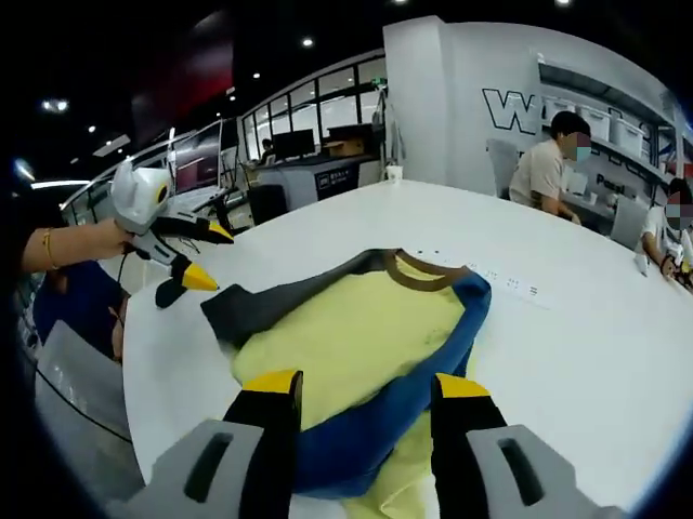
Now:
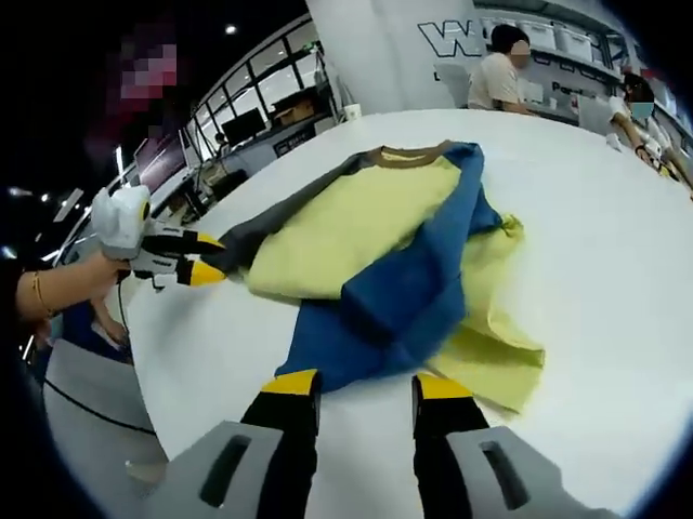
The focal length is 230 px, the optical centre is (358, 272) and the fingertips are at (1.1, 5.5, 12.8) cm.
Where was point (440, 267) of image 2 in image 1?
[376, 444]
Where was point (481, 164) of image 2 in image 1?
[483, 315]
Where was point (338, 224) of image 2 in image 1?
[323, 344]
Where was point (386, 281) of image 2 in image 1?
[328, 445]
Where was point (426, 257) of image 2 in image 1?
[369, 430]
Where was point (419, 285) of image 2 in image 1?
[353, 458]
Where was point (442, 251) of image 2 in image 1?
[387, 426]
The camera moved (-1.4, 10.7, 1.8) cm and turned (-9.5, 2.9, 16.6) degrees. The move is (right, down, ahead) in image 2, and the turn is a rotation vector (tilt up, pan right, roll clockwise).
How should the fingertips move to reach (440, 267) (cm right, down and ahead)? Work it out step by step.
Same point in image 1: (376, 444)
Lens distortion: too large to triangulate
Estimated depth ~ 14.0 cm
Right of the camera ~ 5.2 cm
Down from the camera ~ -0.3 cm
From the fingertips = (right, down, depth) - fingertips = (5.2, -0.3, 14.0) - (1.1, 5.5, 12.8) = (4.1, -5.8, 1.2) cm
Between the fingers? no
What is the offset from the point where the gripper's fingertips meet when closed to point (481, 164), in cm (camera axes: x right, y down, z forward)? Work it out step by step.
Same point in image 1: (483, 315)
Lens distortion: too large to triangulate
Estimated depth ~ 22.4 cm
Right of the camera ~ 14.6 cm
Down from the camera ~ -12.8 cm
From the fingertips = (right, down, depth) - fingertips = (14.6, -12.8, 22.4) - (1.1, 5.5, 12.8) = (13.5, -18.3, 9.6) cm
Between the fingers? no
